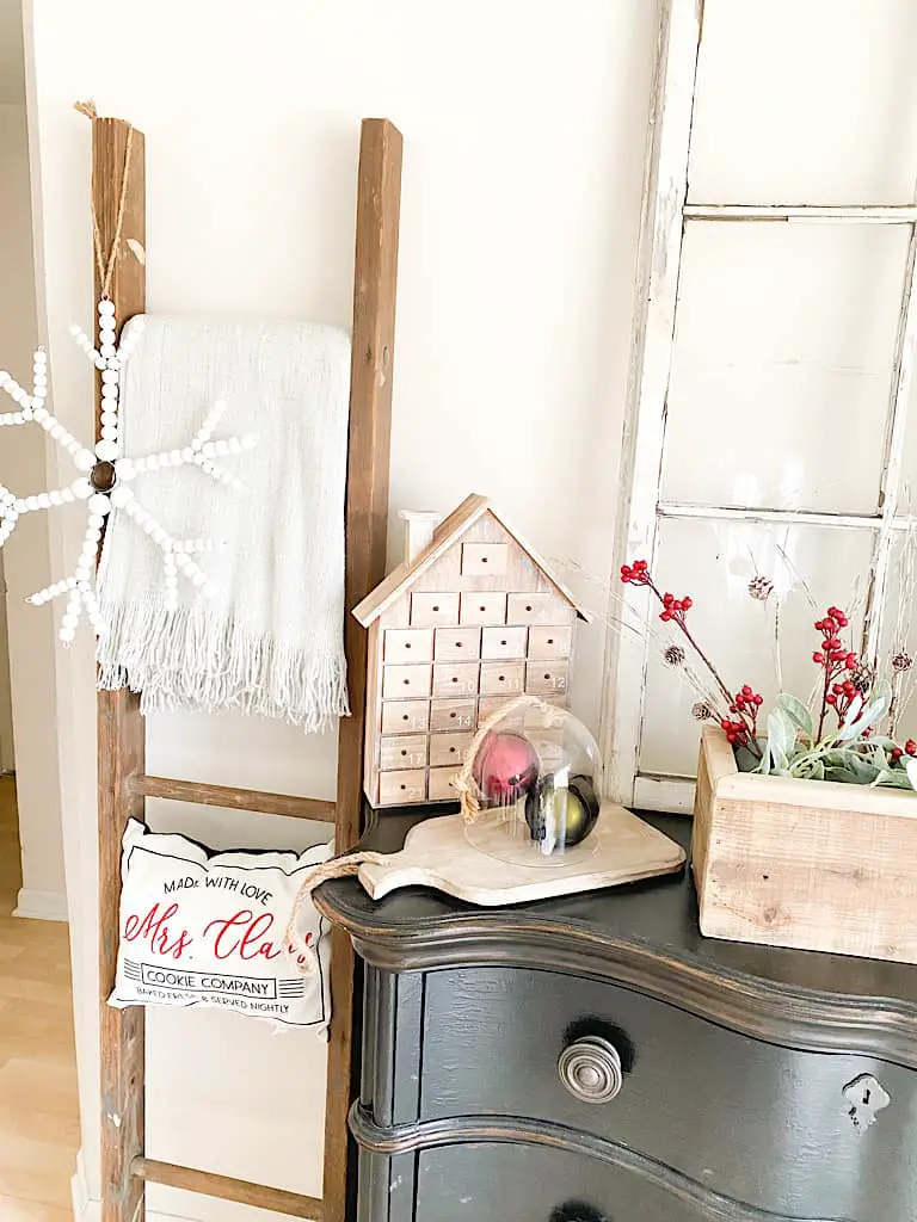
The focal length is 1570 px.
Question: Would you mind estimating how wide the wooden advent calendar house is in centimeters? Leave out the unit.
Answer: 32

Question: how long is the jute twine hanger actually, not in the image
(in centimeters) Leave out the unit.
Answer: 29

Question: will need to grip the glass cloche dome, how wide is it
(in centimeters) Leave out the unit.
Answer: 18

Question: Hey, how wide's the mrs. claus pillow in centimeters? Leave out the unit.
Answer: 35

